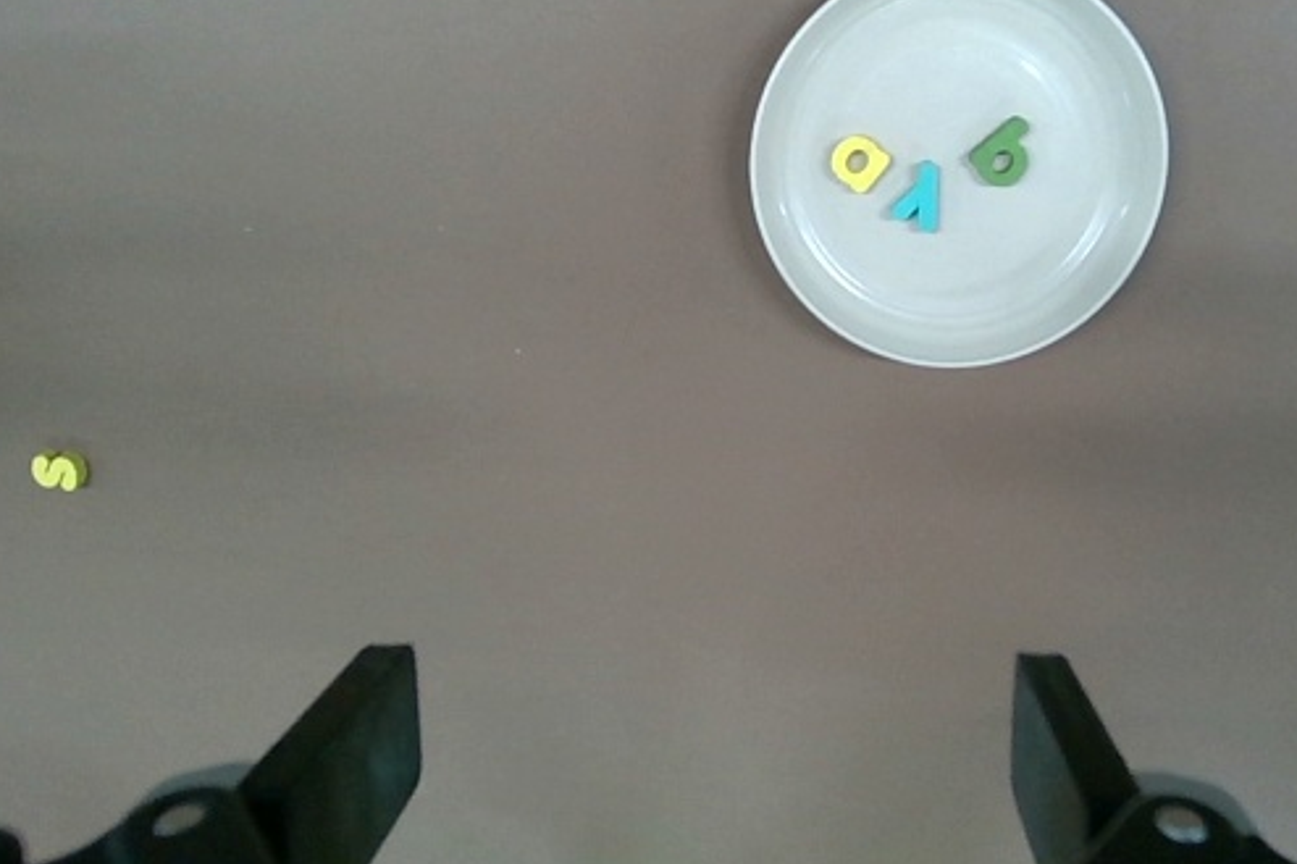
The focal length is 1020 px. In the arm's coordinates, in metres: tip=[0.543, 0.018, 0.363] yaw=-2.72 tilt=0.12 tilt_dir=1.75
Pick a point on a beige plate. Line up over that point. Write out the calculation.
Beige plate: at (812, 235)
Where the gripper would land: (783, 264)
Error right in the picture ≈ 0.014 m
Error up in the picture ≈ 0.012 m
Picture right, in the arm's axes = (cos(yaw), sin(yaw)) = (cos(-2.72), sin(-2.72)) = (-0.912, -0.409)
Picture up, in the arm's axes = (-sin(yaw), cos(yaw)) = (0.409, -0.912)
Move = error right × picture right + error up × picture up = 0.014 × (-0.912, -0.409) + 0.012 × (0.409, -0.912) = (-0.008, -0.017) m
New position = tip + move = (0.543, 0.018) + (-0.008, -0.017) = (0.535, 0.001) m
Distance to move = √((-0.008)² + (-0.017)²) = 0.019 m
Lined up before the move (within 0.02 m)? 0.019 < 0.02, so yes
